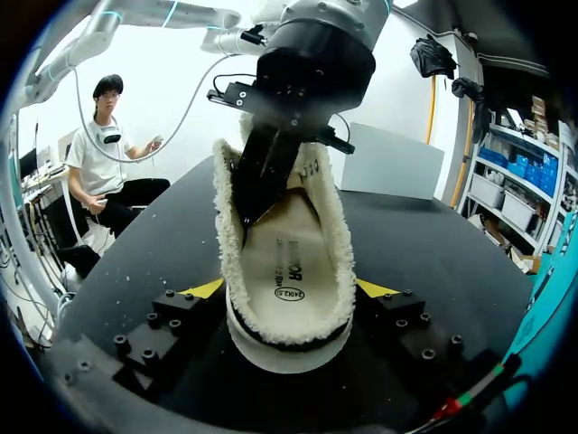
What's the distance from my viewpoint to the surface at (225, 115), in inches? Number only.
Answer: 48.8
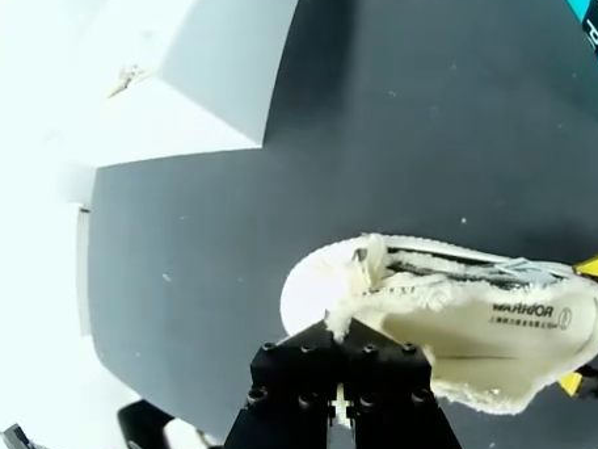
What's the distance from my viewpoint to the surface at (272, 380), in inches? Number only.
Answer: 3.0
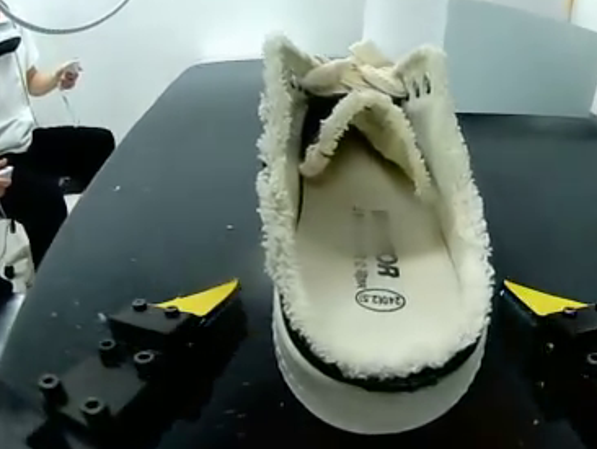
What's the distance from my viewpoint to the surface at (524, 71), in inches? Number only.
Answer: 12.9
